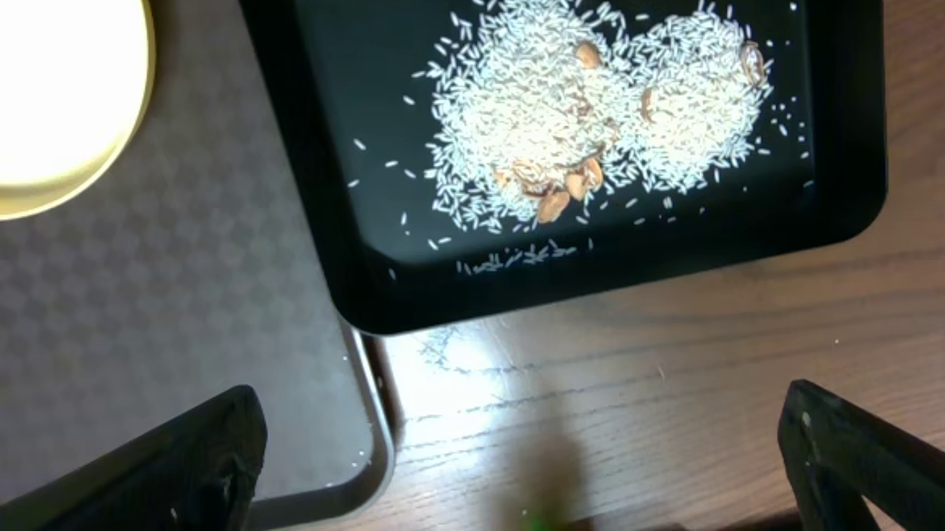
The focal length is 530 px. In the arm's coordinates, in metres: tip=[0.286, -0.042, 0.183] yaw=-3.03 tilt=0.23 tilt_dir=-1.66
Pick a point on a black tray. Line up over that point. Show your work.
Black tray: at (345, 8)
Going straight down, the gripper lands at: (496, 228)
Error right in the image ≈ -0.074 m
Error up in the image ≈ 0.110 m
Image right, in the arm's axes = (cos(yaw), sin(yaw)) = (cos(-3.03), sin(-3.03)) = (-0.994, -0.111)
Image up, in the arm's axes = (-sin(yaw), cos(yaw)) = (0.111, -0.994)
Move = error right × image right + error up × image up = -0.074 × (-0.994, -0.111) + 0.110 × (0.111, -0.994) = (0.086, -0.101) m
New position = tip + move = (0.286, -0.042) + (0.086, -0.101) = (0.372, -0.143) m
Length of the move = √(0.086² + (-0.101)²) = 0.133 m
Lined up before the move (within 0.02 m)? 0.133 ≥ 0.02, so no
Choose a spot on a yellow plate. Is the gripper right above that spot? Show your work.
Yellow plate: at (76, 45)
Going straight down, the gripper lands at: (496, 228)
Error right in the image ≈ -0.205 m
Error up in the image ≈ 0.091 m
Image right, in the arm's axes = (cos(yaw), sin(yaw)) = (cos(-3.03), sin(-3.03)) = (-0.994, -0.111)
Image up, in the arm's axes = (-sin(yaw), cos(yaw)) = (0.111, -0.994)
Move = error right × image right + error up × image up = -0.205 × (-0.994, -0.111) + 0.091 × (0.111, -0.994) = (0.214, -0.068) m
New position = tip + move = (0.286, -0.042) + (0.214, -0.068) = (0.500, -0.110) m
Length of the move = √(0.214² + (-0.068)²) = 0.225 m
Lined up (within 0.02 m)? 0.225 ≥ 0.02, so no
